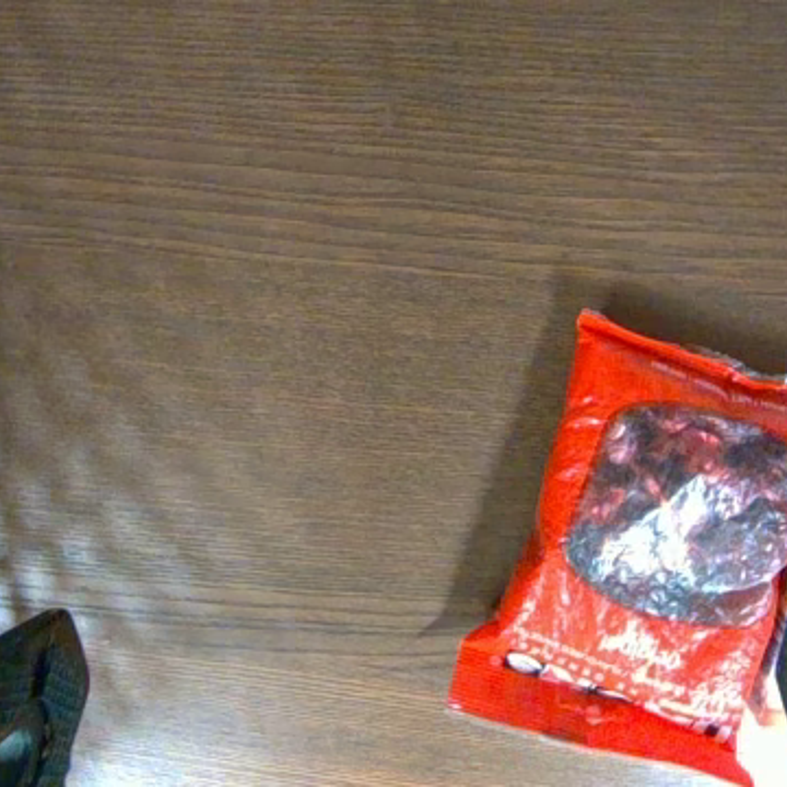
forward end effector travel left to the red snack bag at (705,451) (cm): 14
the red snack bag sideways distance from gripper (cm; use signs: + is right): +9
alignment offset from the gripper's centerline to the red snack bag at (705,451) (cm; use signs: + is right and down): [+9, +5]
